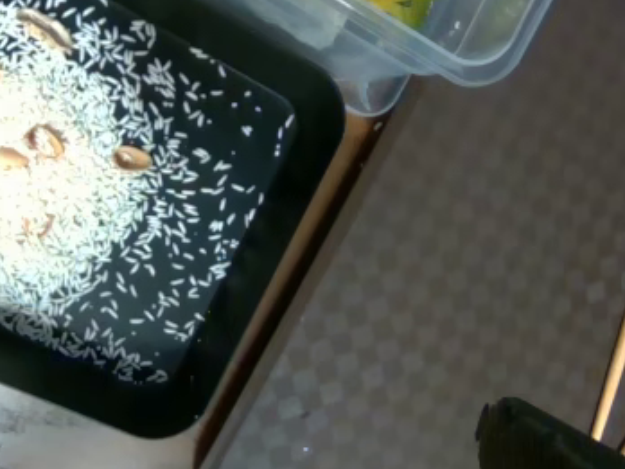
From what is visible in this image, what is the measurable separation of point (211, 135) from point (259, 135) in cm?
2.6

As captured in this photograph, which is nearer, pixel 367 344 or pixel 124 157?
pixel 124 157

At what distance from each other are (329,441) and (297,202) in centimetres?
13.8

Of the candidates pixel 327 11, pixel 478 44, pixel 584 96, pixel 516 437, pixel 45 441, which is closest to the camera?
pixel 516 437

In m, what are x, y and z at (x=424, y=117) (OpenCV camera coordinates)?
(0.060, -0.064, 0.331)

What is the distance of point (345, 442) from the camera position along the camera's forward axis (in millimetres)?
338

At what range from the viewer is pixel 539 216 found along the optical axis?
364 mm

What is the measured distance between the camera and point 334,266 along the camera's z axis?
0.323m

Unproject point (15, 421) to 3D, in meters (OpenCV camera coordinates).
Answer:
(-0.149, 0.095, 0.276)

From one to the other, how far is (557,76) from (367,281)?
0.163 meters

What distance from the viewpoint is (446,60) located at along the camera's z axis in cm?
21.9

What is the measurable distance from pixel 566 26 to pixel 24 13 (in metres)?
0.296

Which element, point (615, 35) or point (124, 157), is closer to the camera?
point (124, 157)

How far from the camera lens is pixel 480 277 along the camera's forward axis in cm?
35.5

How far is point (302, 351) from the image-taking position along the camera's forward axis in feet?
1.058

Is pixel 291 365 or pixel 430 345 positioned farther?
pixel 430 345

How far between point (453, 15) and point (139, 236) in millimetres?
177

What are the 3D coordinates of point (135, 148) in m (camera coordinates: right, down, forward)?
(-0.087, -0.043, 0.279)

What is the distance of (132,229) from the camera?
0.927 ft

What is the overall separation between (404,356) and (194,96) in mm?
186

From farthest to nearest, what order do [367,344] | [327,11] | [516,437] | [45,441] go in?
[367,344] → [45,441] → [327,11] → [516,437]

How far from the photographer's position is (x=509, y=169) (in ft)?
1.159

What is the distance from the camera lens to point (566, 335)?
38.0cm
